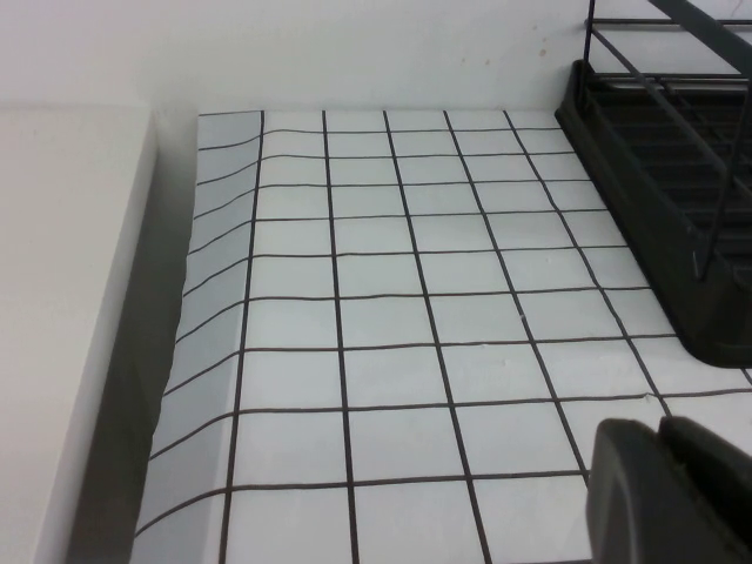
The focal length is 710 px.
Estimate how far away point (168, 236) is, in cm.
53.0
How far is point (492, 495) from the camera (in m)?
0.268
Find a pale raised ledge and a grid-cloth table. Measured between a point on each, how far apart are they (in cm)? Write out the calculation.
Pale raised ledge: at (59, 328), depth: about 32.2 cm
Grid-cloth table: at (388, 319), depth: about 33.7 cm
Difference in the image plane: about 14.7 cm
Depth difference = 33.7 - 32.2 = 1.5 cm
Distance = sqrt(difference in the image plane^2 + depth difference^2) = sqrt(14.7^2 + 1.5^2) = 14.8 cm
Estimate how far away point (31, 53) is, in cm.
43.9
